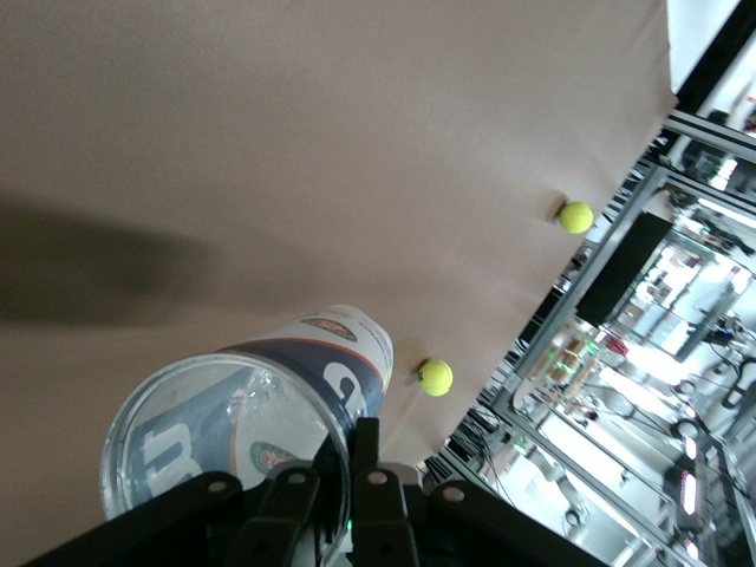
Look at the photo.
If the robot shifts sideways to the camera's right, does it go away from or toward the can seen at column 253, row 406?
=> away from
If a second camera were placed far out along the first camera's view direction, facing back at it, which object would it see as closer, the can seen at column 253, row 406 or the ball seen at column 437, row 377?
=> the ball
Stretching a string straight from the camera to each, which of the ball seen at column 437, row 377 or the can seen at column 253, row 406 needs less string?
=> the can
